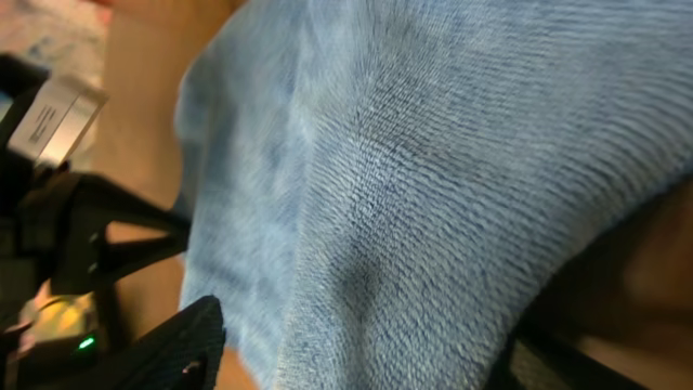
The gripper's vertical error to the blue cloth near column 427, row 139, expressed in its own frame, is 4.3 centimetres up.
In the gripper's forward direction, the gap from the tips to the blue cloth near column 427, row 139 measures 2.7 centimetres.
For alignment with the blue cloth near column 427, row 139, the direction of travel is right.
